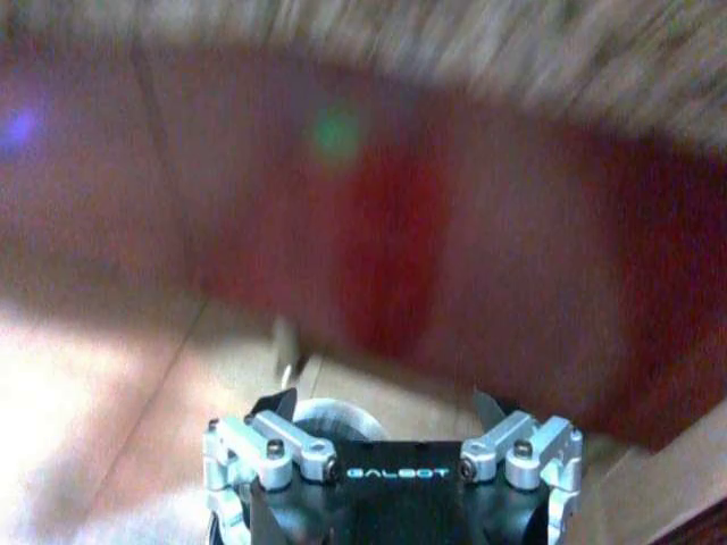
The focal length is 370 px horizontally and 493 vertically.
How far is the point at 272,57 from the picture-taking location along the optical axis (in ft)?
1.154

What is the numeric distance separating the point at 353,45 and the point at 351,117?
52 mm

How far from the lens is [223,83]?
0.383m

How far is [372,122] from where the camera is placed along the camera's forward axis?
363 millimetres

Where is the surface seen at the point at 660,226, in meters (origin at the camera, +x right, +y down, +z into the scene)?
(0.274, -0.038, 0.339)

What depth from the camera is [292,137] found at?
397 mm

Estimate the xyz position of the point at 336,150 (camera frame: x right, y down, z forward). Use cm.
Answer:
(-3.1, -10.4, 39.2)

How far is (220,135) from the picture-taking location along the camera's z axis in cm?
42.1

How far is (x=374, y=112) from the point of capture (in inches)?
14.05

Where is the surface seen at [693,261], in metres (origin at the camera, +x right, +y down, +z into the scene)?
(0.312, -0.014, 0.348)

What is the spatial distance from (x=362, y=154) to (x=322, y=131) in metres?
0.046

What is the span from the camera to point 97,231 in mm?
595

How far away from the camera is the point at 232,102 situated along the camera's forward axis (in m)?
0.393

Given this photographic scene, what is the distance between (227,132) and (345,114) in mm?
146

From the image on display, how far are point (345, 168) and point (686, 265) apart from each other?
345 mm

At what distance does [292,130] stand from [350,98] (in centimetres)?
7.4

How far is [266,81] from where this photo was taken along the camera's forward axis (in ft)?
1.207

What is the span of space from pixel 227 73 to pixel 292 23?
0.292ft
